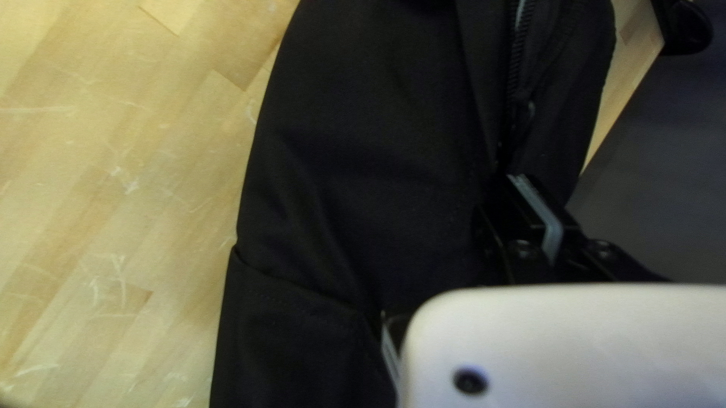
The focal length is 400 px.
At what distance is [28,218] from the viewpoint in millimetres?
258

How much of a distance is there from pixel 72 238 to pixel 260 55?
0.18 metres

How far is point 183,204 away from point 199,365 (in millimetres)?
148

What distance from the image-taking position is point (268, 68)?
30.6 centimetres

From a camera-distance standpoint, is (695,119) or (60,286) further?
(695,119)

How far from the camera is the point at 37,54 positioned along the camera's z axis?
237 mm

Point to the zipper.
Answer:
[518, 68]

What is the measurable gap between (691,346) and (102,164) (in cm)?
30.9

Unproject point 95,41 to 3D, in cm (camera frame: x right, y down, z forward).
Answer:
(-16.3, -9.9, 24.9)

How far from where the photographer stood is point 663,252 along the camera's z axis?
0.60m

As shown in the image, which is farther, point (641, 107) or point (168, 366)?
point (641, 107)

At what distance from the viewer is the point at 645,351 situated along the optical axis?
6.7 cm

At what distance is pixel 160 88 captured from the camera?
10.76 inches

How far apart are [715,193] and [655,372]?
0.69m

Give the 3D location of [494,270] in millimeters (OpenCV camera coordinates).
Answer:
(40, 21, 117)

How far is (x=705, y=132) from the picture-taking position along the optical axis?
1.986ft

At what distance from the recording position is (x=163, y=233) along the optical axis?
30.2 centimetres

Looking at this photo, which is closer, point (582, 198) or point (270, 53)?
point (270, 53)
